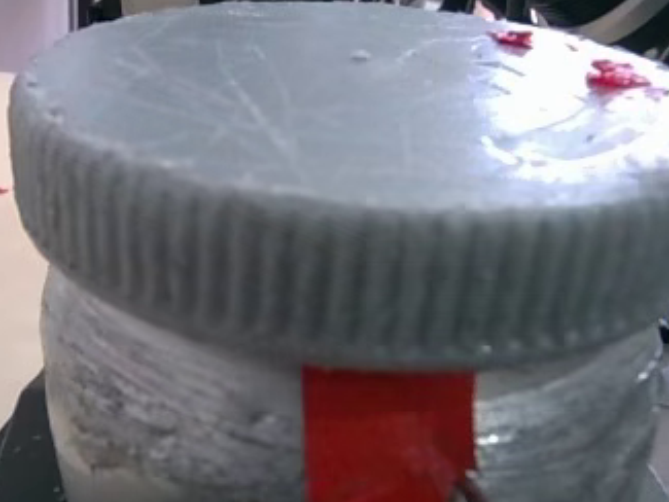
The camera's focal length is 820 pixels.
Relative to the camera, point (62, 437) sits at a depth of 58 millimetres.
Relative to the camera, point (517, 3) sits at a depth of 271 millimetres.
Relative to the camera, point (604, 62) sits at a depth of 72 millimetres.
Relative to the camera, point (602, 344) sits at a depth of 58 millimetres.
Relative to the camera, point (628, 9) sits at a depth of 289 millimetres.
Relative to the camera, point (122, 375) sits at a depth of 54 millimetres.
